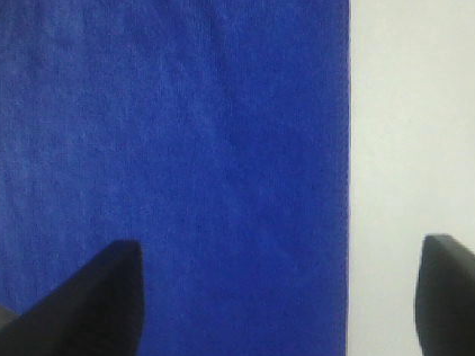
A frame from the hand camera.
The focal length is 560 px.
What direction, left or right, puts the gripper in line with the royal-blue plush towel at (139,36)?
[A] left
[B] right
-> A
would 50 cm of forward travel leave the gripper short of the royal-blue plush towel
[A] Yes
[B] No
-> B
